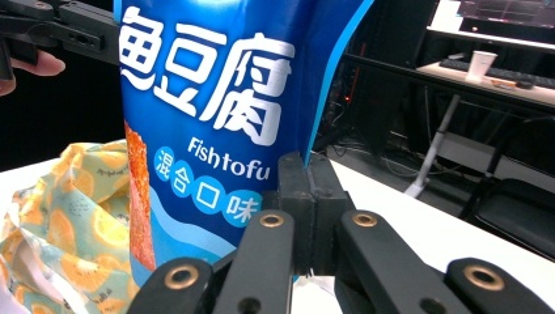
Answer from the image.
The spot at pixel (340, 138) to the spot at pixel (25, 46), how far, in millimeters? Digits only.
2076

Let me know the depth of the spot at pixel (479, 45). I need it in millimeters. Digits only.
1427

Which is the more faraway one, the spot at pixel (340, 138) or the spot at pixel (134, 83)?
spot at pixel (340, 138)

depth check: the spot at pixel (414, 55) vs the spot at pixel (58, 301), which is farther
spot at pixel (414, 55)

Which is farther away in this picture, the spot at pixel (199, 166) or the spot at pixel (25, 46)?
spot at pixel (25, 46)

What is the true 3D distance from the spot at pixel (199, 166) to the spot at pixel (58, 301), in millimeters? Digits only.
224

